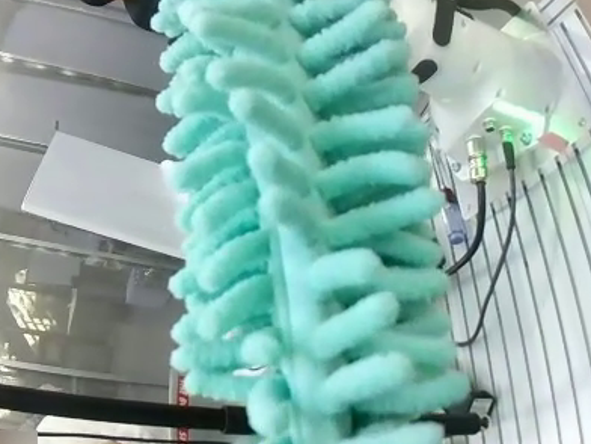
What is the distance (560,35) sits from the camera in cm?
63.1

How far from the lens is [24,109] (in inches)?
106.79

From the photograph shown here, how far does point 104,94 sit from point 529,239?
2.895 metres

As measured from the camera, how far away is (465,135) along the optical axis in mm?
650

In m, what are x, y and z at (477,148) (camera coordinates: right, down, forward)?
(0.227, -0.093, 0.651)

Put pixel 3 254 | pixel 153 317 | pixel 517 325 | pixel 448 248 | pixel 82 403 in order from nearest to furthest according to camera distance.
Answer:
pixel 82 403
pixel 517 325
pixel 448 248
pixel 3 254
pixel 153 317

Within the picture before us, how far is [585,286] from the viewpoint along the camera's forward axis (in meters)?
0.536

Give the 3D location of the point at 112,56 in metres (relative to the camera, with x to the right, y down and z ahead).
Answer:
(-1.133, -1.034, 3.141)

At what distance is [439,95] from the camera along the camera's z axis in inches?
24.06

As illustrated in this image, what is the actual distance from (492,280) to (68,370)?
7.310 feet

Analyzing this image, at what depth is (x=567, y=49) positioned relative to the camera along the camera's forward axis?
61.7 cm

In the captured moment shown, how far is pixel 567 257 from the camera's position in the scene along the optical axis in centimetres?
56.8

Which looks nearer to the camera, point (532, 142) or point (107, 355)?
point (532, 142)

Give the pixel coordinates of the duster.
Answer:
(284, 212)

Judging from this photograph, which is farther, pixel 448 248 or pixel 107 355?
pixel 107 355

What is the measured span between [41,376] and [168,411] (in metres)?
2.244

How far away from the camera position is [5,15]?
2823mm

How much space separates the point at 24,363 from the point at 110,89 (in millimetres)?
1659
